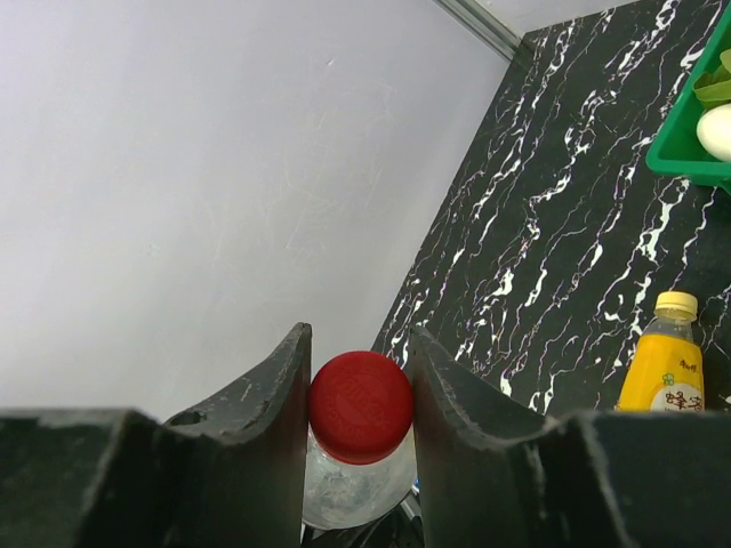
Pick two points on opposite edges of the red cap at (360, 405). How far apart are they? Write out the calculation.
True span ≈ 3.0 cm
Edges: (360, 352), (360, 464)
Span in pixels = 464 − 352 = 112 px
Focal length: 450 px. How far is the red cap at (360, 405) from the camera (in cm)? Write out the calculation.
Distance = focal length × true span ÷ span in pixels = 450 × 3.0 ÷ 112 = 12.1 cm
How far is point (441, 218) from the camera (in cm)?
79.5
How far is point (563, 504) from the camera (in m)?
0.039
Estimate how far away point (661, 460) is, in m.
0.032
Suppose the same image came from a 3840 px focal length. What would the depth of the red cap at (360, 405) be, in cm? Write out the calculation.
Distance = focal length × true span ÷ span in pixels = 3840 × 3.0 ÷ 112 = 102.9 cm
